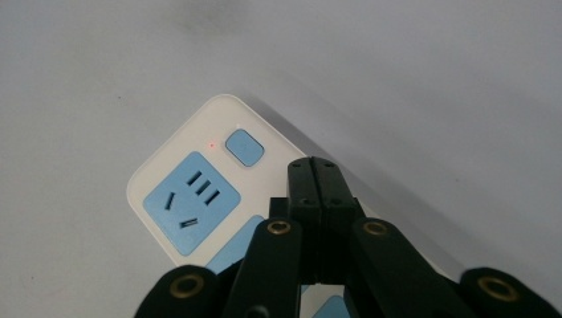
- Find a blue socket and give the pixel.
- (190, 202)
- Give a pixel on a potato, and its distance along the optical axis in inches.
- not found
- Depth reading at the small red indicator light?
- roughly 5.1 inches
- Locate the blue switch button and estimate the distance from the camera (inches).
- (244, 146), 5.0 inches
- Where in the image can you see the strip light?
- not in the image
